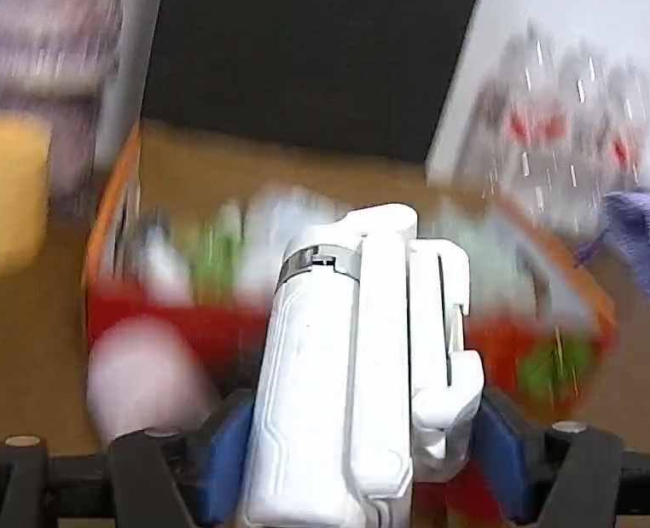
1. The spot seen at <315, 2> is how far from the camera? Give it in centimeters.
46.8
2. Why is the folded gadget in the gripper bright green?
It isn't green; it's white.
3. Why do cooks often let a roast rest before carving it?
Resting helps the meat hold on to its juices when it is cut.
4. What's the camera depth reading for the spot seen at <50, 45>? Give it in centimeters.
44.5
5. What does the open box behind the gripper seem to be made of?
It seems to be made of cardboard.
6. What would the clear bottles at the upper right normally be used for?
Holding drinks
